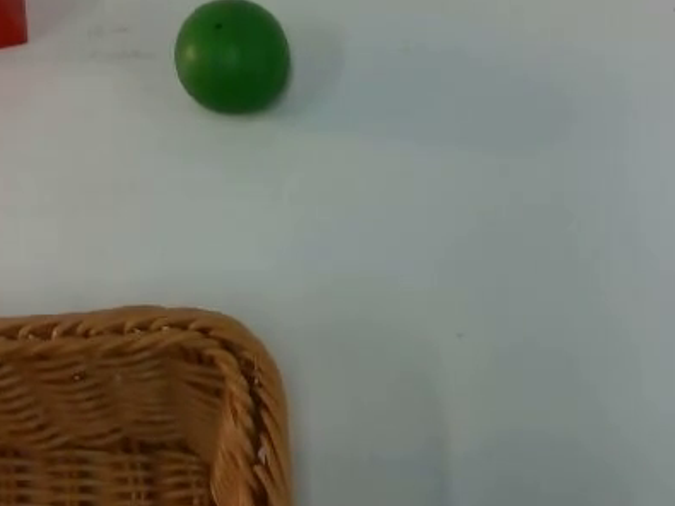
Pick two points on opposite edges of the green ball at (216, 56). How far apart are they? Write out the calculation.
True size: about 4.4 cm
Edges: (175, 56), (289, 56)
Apparent size = 289 - 175 = 114 px
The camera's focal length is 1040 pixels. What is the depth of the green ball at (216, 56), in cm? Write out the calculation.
Distance from the camera = focal length * true size / apparent size = 1040 * 4.4 / 114 = 40.1 cm
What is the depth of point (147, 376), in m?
0.34
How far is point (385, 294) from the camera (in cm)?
40.1
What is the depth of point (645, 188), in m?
0.41
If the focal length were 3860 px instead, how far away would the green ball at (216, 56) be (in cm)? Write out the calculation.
Distance from the camera = focal length * true size / apparent size = 3860 * 4.4 / 114 = 149.0 cm
